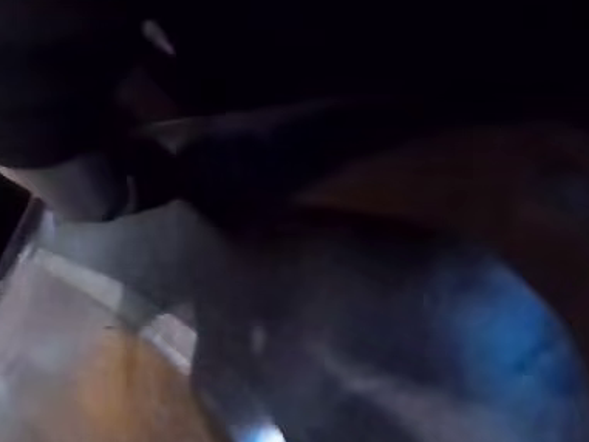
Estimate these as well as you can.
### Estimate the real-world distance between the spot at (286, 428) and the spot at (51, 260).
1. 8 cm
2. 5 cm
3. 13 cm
1. 8 cm

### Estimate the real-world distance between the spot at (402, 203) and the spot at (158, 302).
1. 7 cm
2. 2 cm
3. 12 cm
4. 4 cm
1. 7 cm

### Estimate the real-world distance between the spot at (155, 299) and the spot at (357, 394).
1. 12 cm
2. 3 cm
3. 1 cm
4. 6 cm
4. 6 cm

